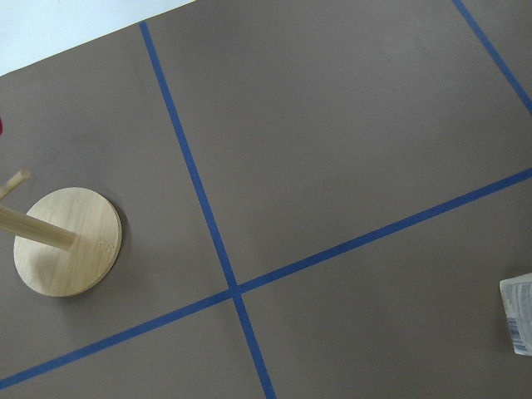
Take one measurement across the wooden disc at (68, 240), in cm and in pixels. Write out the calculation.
Real size ≈ 12.7 cm
Edges: (44, 294), (92, 191)
Size in the image = √((92 - 44)² + (294 - 191)²) = 114 px
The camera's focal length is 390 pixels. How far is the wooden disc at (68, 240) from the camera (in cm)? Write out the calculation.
Distance from the camera = focal length · real size / size in the image = 390 · 12.7 / 114 = 43.4 cm
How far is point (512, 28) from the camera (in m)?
0.49
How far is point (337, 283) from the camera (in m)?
0.42
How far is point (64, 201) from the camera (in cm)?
46.0
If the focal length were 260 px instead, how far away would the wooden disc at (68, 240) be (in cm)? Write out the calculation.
Distance from the camera = focal length · real size / size in the image = 260 · 12.7 / 114 = 29.0 cm
